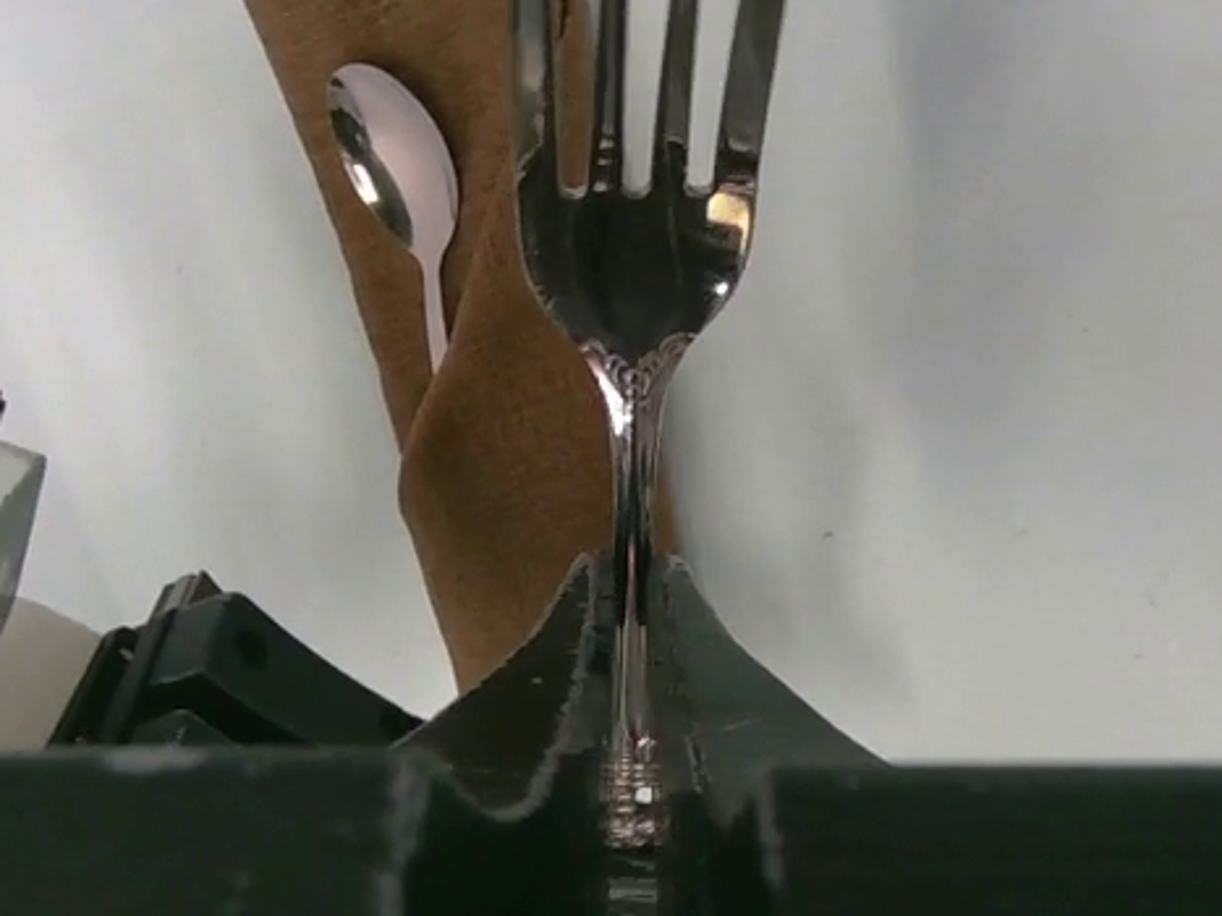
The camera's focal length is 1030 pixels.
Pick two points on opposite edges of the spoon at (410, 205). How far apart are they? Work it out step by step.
Real size ~ 2.2 cm
Opposite edges: (381, 219), (456, 186)
Size in pixels = sqrt((456 - 381)**2 + (219 - 186)**2) = 82 px
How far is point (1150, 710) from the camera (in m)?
0.223
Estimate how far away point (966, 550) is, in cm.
23.4
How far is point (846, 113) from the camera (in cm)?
21.9
